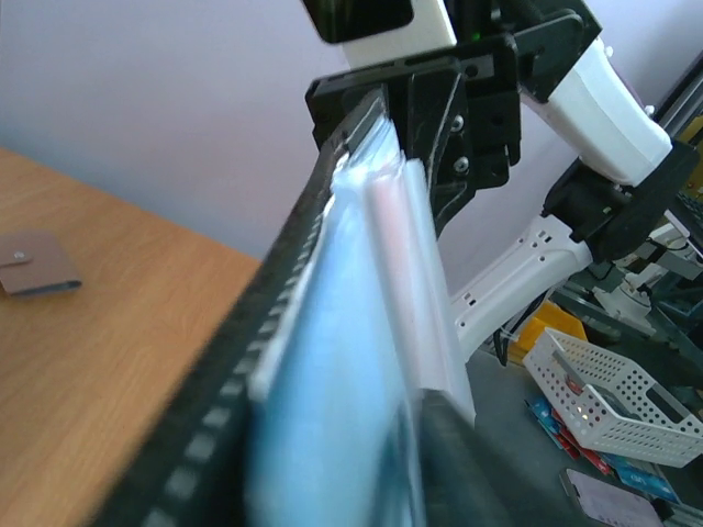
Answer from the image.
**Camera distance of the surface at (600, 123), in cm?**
34.4

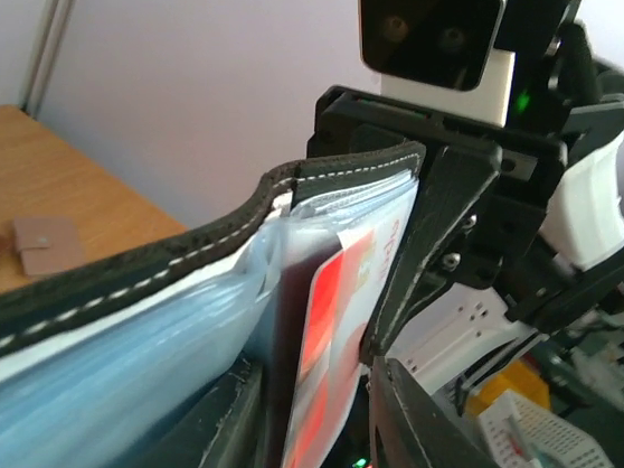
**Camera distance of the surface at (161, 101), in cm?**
78.0

